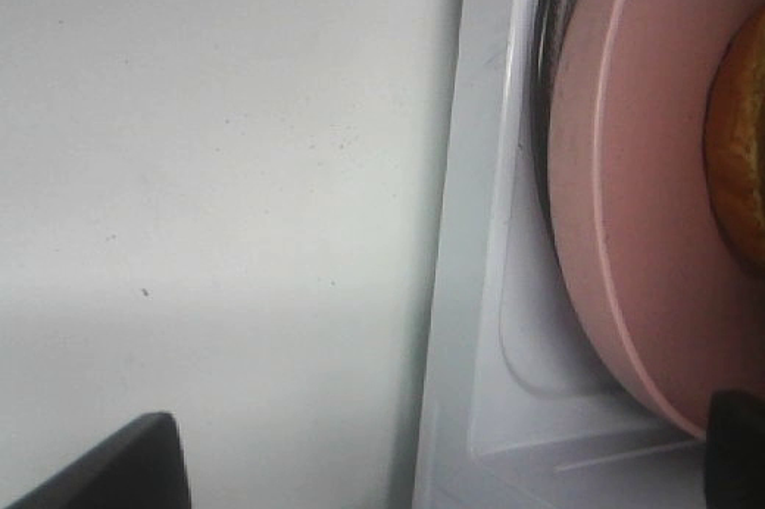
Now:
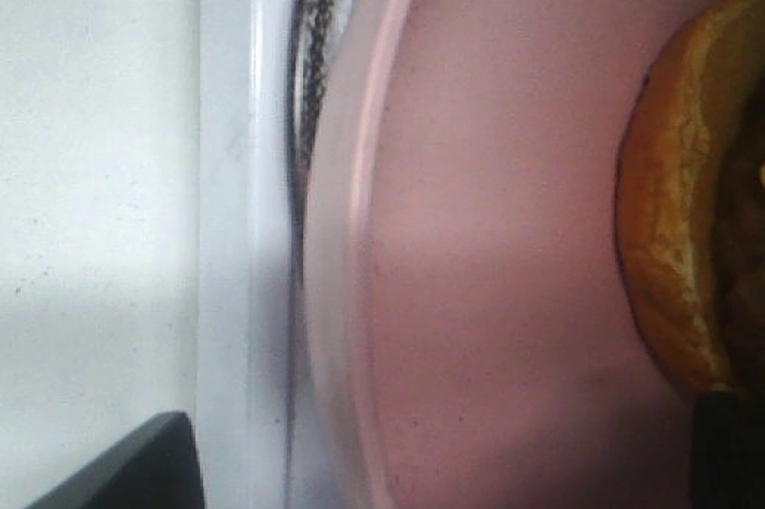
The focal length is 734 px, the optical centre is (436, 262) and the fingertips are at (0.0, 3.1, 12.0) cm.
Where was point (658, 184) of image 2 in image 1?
[737, 105]
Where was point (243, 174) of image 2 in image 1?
[499, 78]
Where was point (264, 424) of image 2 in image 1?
[500, 222]
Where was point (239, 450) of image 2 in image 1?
[482, 239]
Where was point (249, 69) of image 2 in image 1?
[510, 14]
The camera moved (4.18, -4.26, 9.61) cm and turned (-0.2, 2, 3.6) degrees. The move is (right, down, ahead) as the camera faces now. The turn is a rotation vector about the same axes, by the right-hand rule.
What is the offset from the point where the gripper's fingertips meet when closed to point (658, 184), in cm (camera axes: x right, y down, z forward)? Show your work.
Same point in image 1: (737, 105)
Lens distortion: small
Corrected for the turn = (737, 105) rotated by (0.2, -2, -3.6) degrees = (697, 87)
Shift in y = 87 − 184 = -97 px
Pixels from centre = 87 − 262 = -175 px
Depth = (focal length × move down − pixels from centre × move ahead) / shift = (734 × (-4.26) − (-175) × 9.61) / (-97) = (-3126.84 − (-1681.75)) / (-97) = -1445.09 / (-97) = 14.9 cm
Right of the camera = (x − centre x) × depth / focal length = (658 − 436) × 14.9 / 734 = 4.5 cm
Down from the camera = (y − centre y) × depth / focal length = (184 − 262) × 14.9 / 734 = -1.6 cm
Offset = (right, down, depth) − fingertips = (4.5, -1.6, 14.9) − (0.0, 3.1, 12.0) = (4.5, -4.7, 2.9) cm
Is that point where the fingertips would close? no
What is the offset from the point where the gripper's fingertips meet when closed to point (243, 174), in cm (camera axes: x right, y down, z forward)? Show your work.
Same point in image 1: (499, 78)
Lens distortion: small
Corrected for the turn = (499, 78) rotated by (0.2, -2, -3.6) degrees = (462, 73)
Shift in x = 462 − 243 = 219 px
Pixels from centre = 462 − 436 = 26 px
Depth = (focal length × move right − pixels from centre × move ahead) / shift = (734 × 4.18 − 26 × 9.61) / 219 = (3068.12 − 249.86) / 219 = 2818.26 / 219 = 12.9 cm
Right of the camera = (x − centre x) × depth / focal length = (243 − 436) × 12.9 / 734 = -3.4 cm
Down from the camera = (y − centre y) × depth / focal length = (174 − 262) × 12.9 / 734 = -1.5 cm
Offset = (right, down, depth) − fingertips = (-3.4, -1.5, 12.9) − (0.0, 3.1, 12.0) = (-3.4, -4.6, 0.9) cm
Is that point where the fingertips would close? no
